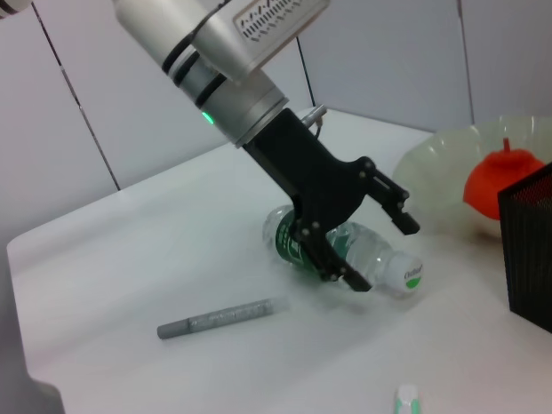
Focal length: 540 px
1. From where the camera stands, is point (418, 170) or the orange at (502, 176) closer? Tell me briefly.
The orange at (502, 176), I think.
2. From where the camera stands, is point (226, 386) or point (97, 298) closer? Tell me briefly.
Point (226, 386), I think.
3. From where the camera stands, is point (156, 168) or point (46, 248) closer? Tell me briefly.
Point (46, 248), I think.
